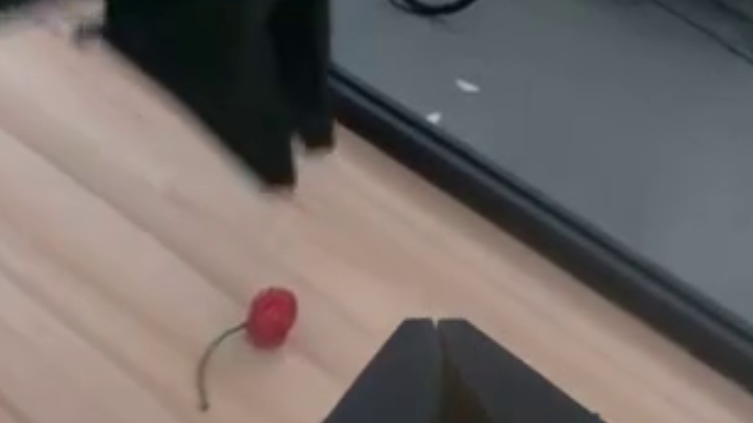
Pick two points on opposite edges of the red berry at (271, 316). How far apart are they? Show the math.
Actual span ≈ 2.4 cm
Opposite edges: (264, 347), (278, 290)
Apparent span = sqrt((278 - 264)^2 + (347 - 290)^2) = 59 px
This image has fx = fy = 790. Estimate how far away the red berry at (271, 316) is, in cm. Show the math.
Distance from the camera = focal length * actual span / apparent span = 790 * 2.4 / 59 = 32.1 cm
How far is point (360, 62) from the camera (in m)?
1.95
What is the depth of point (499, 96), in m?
2.00
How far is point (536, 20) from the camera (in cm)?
230.9
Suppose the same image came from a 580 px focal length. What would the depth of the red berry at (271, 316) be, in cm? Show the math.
Distance from the camera = focal length * actual span / apparent span = 580 * 2.4 / 59 = 23.6 cm
